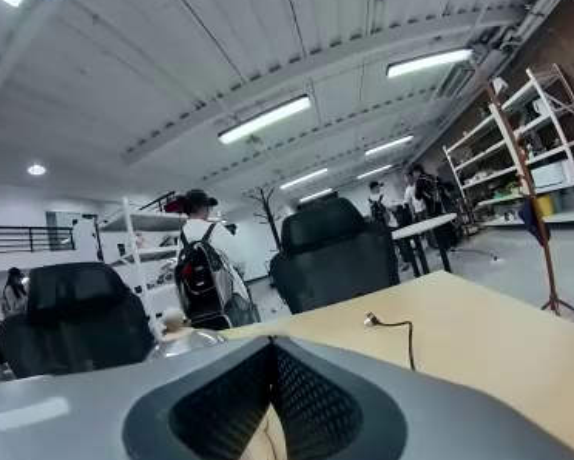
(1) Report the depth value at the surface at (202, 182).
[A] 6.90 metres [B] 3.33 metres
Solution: [B]
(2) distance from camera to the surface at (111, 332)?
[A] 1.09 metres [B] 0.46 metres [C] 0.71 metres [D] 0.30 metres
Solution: [B]
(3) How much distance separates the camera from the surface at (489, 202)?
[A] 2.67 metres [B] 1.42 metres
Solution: [A]
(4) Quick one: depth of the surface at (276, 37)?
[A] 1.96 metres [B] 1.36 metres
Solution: [B]
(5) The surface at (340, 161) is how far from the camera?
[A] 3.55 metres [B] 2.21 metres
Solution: [A]
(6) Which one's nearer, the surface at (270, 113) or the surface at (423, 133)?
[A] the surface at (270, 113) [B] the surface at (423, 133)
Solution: [A]
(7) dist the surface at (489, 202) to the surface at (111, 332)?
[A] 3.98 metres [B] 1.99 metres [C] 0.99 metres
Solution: [A]
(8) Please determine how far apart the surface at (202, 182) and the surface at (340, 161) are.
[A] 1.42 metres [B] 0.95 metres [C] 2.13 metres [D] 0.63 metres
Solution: [C]
